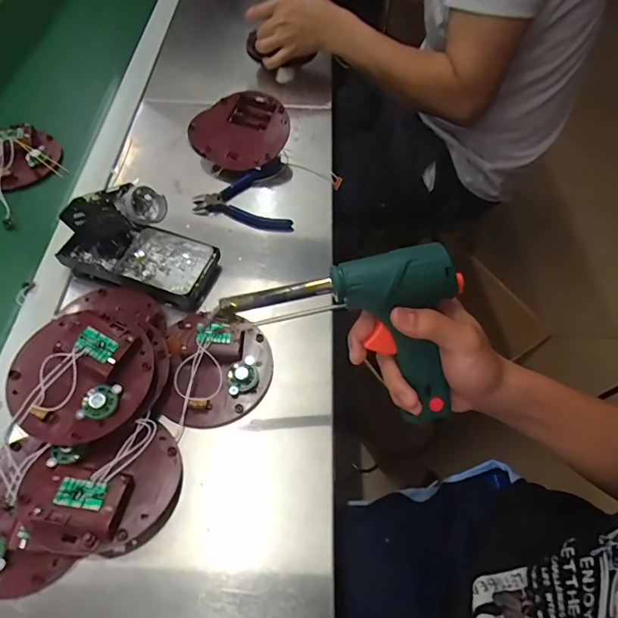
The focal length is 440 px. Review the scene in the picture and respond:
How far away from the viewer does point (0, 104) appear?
1.220m

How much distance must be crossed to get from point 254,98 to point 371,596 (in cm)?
64.4

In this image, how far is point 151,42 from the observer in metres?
0.930

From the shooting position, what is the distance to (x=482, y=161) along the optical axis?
0.821m

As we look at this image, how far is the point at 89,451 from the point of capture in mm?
384

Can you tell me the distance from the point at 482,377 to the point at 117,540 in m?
0.302

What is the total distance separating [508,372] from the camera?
1.170 feet

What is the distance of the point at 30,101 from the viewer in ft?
4.157

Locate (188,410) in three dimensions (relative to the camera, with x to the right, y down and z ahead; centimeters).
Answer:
(-11.4, 9.5, 41.8)

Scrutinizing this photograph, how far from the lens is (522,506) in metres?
0.480

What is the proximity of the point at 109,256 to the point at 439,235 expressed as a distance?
871 millimetres

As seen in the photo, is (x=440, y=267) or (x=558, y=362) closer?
(x=440, y=267)

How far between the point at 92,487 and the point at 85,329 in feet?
0.443

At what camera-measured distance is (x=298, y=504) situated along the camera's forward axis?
0.542 meters

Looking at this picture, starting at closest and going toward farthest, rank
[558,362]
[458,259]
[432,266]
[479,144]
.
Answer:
[432,266] → [479,144] → [458,259] → [558,362]

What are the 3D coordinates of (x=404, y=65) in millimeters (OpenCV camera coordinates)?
(157, -398, 725)

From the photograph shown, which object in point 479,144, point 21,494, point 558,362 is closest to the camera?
point 21,494

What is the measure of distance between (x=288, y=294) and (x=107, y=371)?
18.2 centimetres

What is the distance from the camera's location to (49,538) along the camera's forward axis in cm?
33.3

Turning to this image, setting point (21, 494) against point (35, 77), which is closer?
point (21, 494)

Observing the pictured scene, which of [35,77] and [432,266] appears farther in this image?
[35,77]

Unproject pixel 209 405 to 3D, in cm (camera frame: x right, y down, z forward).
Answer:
(-9.4, 9.1, 41.8)

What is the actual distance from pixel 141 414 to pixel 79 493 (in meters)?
0.081
